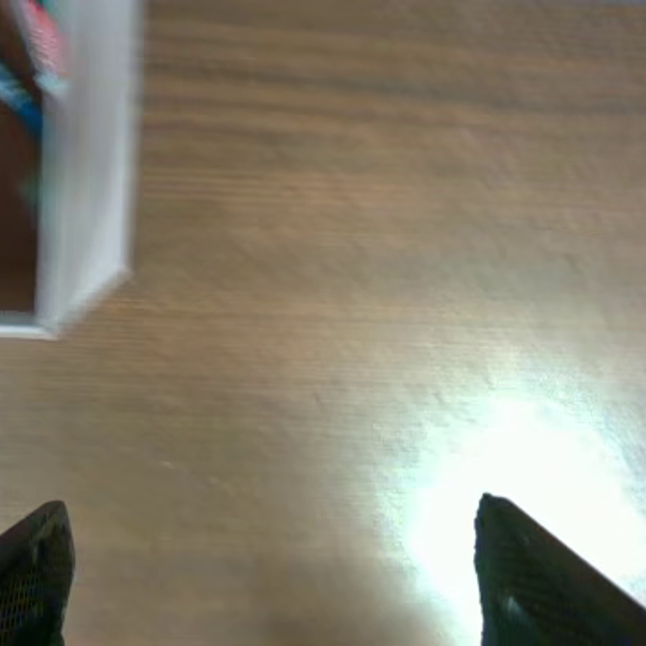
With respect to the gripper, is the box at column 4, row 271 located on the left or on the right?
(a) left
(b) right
a
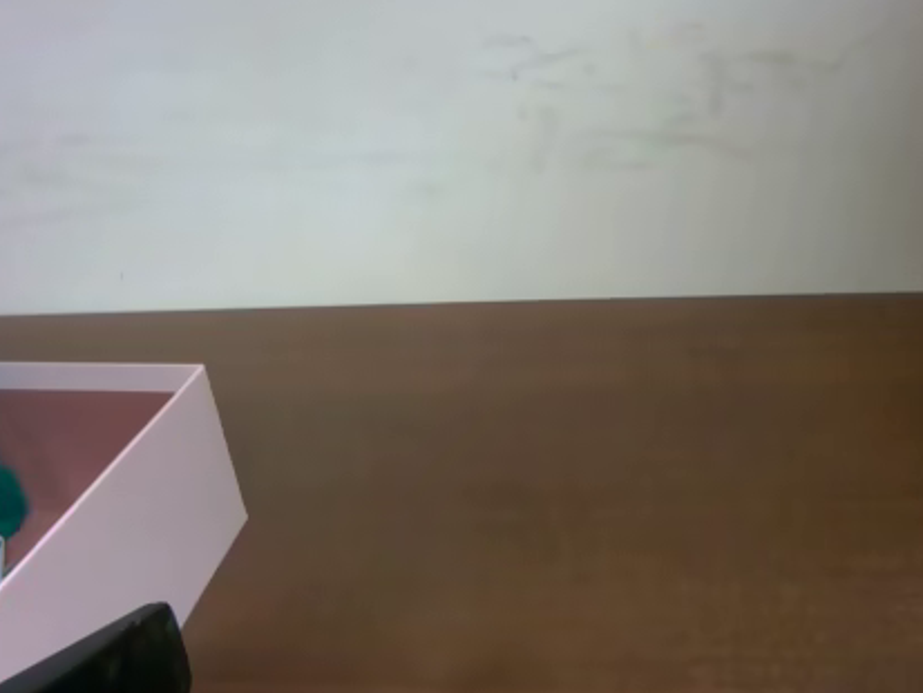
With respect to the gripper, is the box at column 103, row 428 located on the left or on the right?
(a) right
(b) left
b
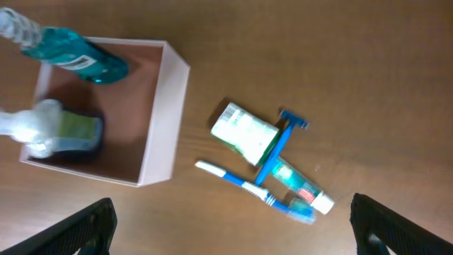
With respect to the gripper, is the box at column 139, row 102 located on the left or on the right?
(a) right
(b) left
b
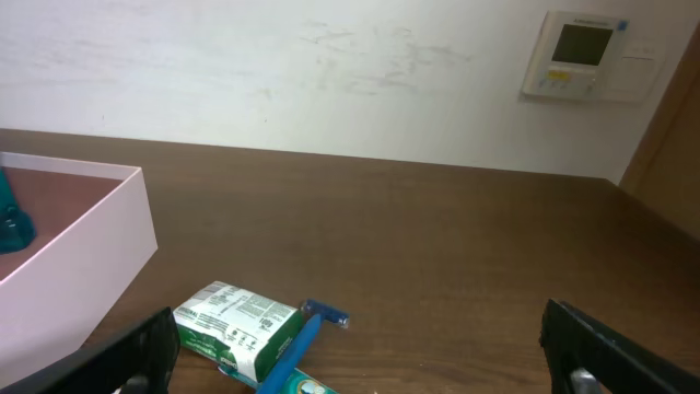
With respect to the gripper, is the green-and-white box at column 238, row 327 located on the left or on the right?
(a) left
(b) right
a
